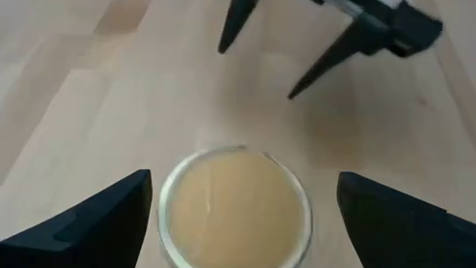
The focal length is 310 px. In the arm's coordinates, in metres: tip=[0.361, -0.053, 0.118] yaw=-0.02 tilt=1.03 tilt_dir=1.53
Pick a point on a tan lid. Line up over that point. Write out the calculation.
Tan lid: at (235, 220)
Where the gripper would land: (234, 203)
Error right in the image: about 0.000 m
Error up in the image: about -0.006 m
Image right, in the arm's axes = (cos(yaw), sin(yaw)) = (cos(-0.02), sin(-0.02)) = (1.000, -0.020)
Image up, in the arm's axes = (-sin(yaw), cos(yaw)) = (0.020, 1.000)
Move = error right * image right + error up * image up = 0.000 * (1.000, -0.020) + (-0.006) * (0.020, 1.000) = (0.000, -0.006) m
Target = tip + move = (0.361, -0.053) + (0.000, -0.006) = (0.361, -0.059) m
Length of the move = sqrt(0.000^2 + (-0.006)^2) = 0.006 m
Lined up already (within 0.02 m)? 0.006 < 0.02, so yes
